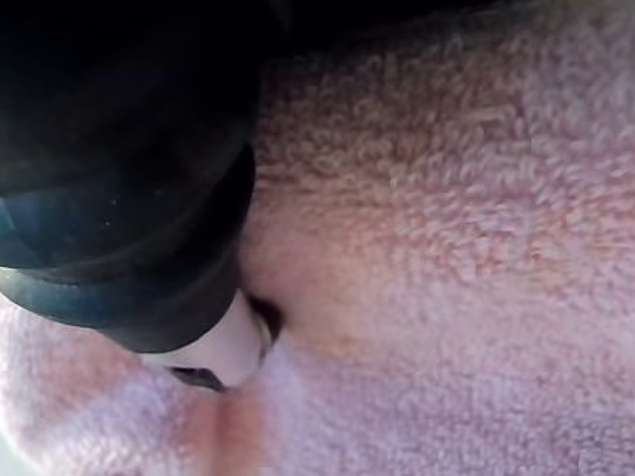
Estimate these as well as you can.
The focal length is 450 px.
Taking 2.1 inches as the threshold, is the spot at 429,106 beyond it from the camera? Yes
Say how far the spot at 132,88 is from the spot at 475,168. ~2.2 inches
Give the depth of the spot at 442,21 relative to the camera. ~2.8 inches
